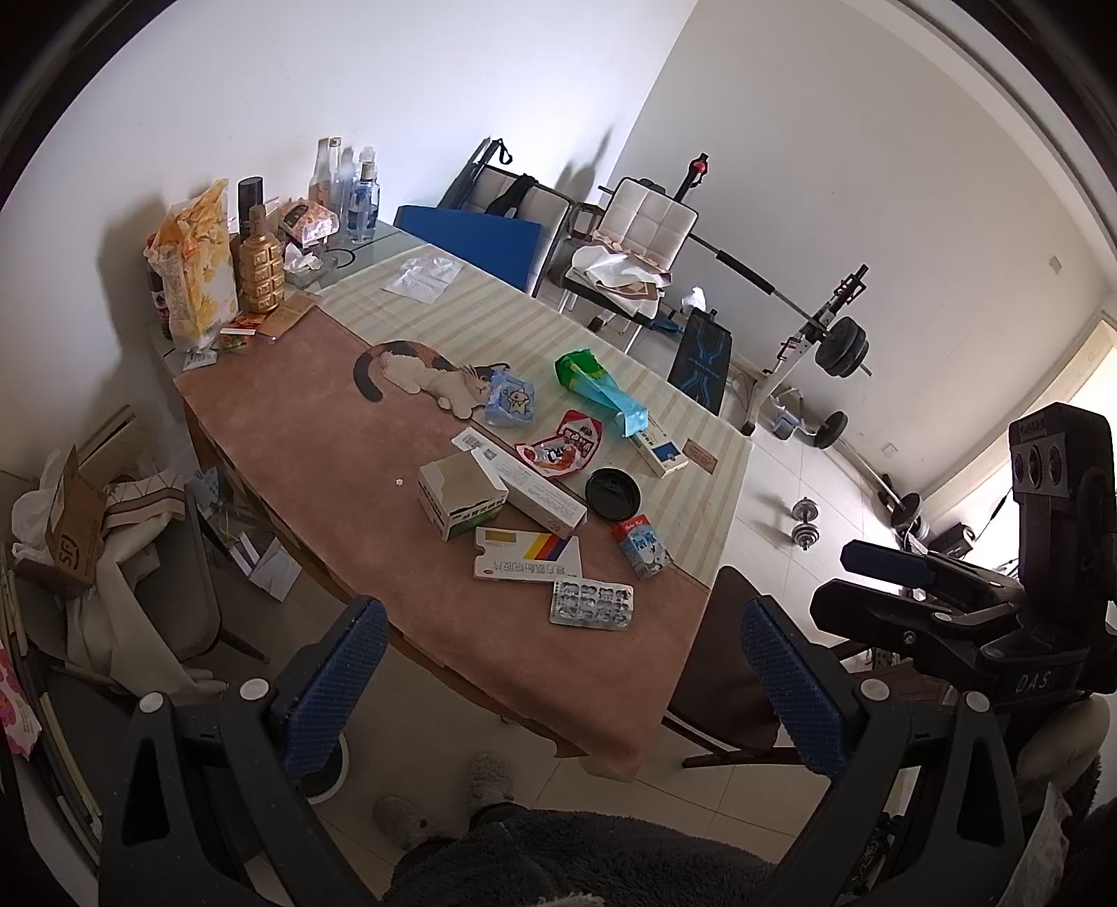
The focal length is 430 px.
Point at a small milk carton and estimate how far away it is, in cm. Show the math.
Location: (642, 548)
Edge pixels: (626, 521), (656, 573)
Apparent span = √((656 - 626)² + (573 - 521)²) = 60 px
Physical span ≈ 8.9 cm
Depth = focal length · physical span / apparent span = 430 · 8.9 / 60 = 63.8 cm
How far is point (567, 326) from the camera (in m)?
0.92
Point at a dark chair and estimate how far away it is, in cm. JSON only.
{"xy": [726, 670], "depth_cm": 90.8}
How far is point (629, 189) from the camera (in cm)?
169.1
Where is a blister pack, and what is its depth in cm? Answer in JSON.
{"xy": [591, 603], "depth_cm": 56.3}
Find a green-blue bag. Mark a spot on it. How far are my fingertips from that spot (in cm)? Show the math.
Where the fingertips would meet: at (561, 582), depth ≈ 13.1 cm
Green-blue bag: at (600, 394), depth ≈ 74.5 cm
Ahead = object depth - fingertip depth = 74.5 - 13.1 = 61.4 cm
Right of the fingertips ≈ 6.8 cm
Down from the fingertips ≈ -16.6 cm
Distance = √(ahead² + right² + down²) = √(61.4² + 6.8² + (-16.6)²) = 64.0 cm
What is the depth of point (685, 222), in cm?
171.2
